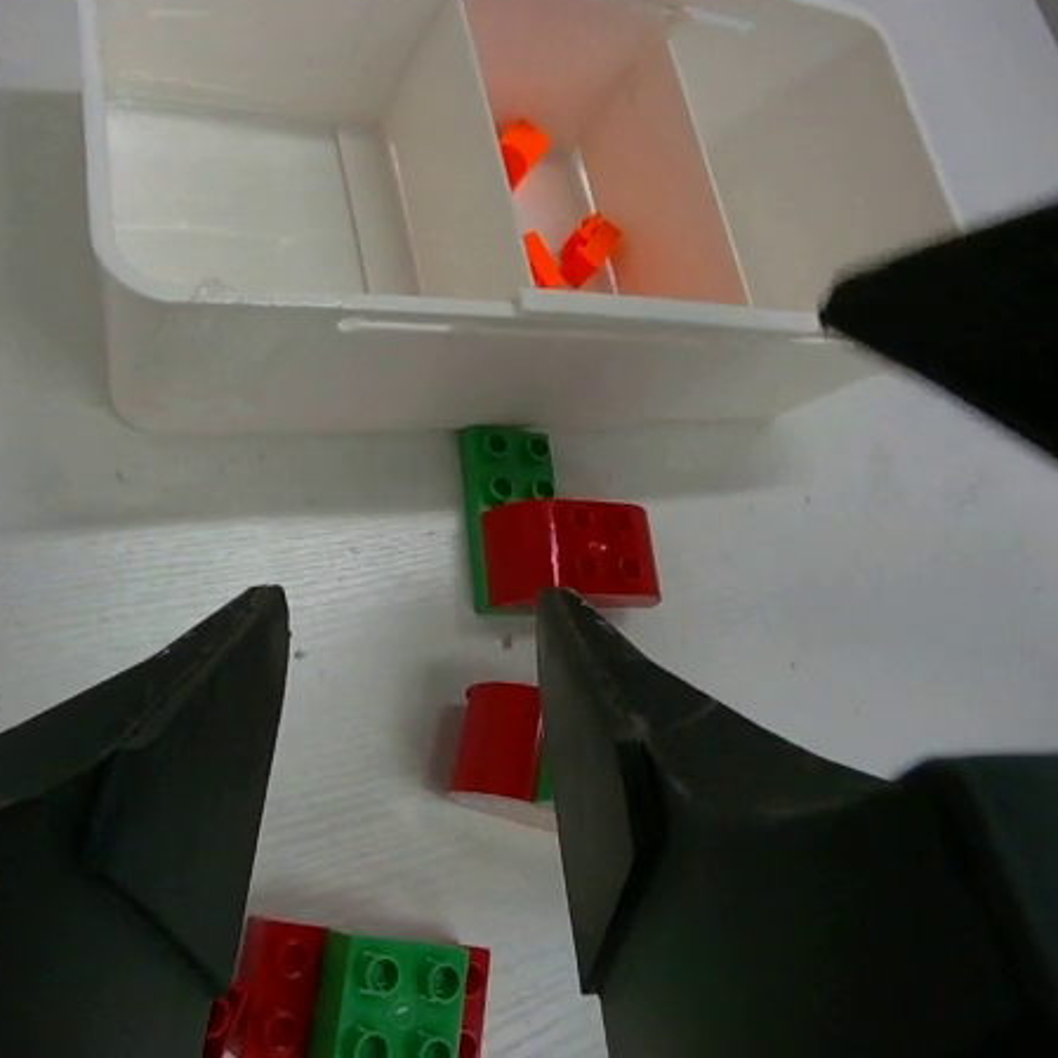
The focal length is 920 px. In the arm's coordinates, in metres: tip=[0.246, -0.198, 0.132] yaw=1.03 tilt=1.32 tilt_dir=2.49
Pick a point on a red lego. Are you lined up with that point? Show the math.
Red lego: pixel (583, 545)
Where the gripper would land if it went straight down: (251, 732)
Gap right in the image: about 0.094 m
Gap up in the image: about 0.060 m
Image right, in the arm's axes = (cos(yaw), sin(yaw)) = (cos(1.03), sin(1.03)) = (0.515, 0.857)
Image up, in the arm's axes = (-sin(yaw), cos(yaw)) = (-0.857, 0.515)
Move = gap right * image right + gap up * image up = 0.094 * (0.515, 0.857) + 0.060 * (-0.857, 0.515) = (-0.003, 0.111) m
New position = tip + move = (0.246, -0.198) + (-0.003, 0.111) = (0.243, -0.087) m
Distance to move = sqrt((-0.003)^2 + 0.111^2) = 0.111 m
Lined up (within 0.02 m)? 0.111 >= 0.02, so no
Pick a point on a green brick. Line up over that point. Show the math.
Green brick: pixel (389, 993)
Where the gripper would land if it went straight down: (251, 732)
Gap right in the image: about 0.030 m
Gap up in the image: about -0.064 m
Image right, in the arm's axes = (cos(yaw), sin(yaw)) = (cos(1.03), sin(1.03)) = (0.515, 0.857)
Image up, in the arm's axes = (-sin(yaw), cos(yaw)) = (-0.857, 0.515)
Move = gap right * image right + gap up * image up = 0.030 * (0.515, 0.857) + (-0.064) * (-0.857, 0.515) = (0.070, -0.007) m
New position = tip + move = (0.246, -0.198) + (0.070, -0.007) = (0.316, -0.205) m
Distance to move = sqrt(0.070^2 + (-0.007)^2) = 0.070 m
Already lined up (within 0.02 m)? 0.070 >= 0.02, so no
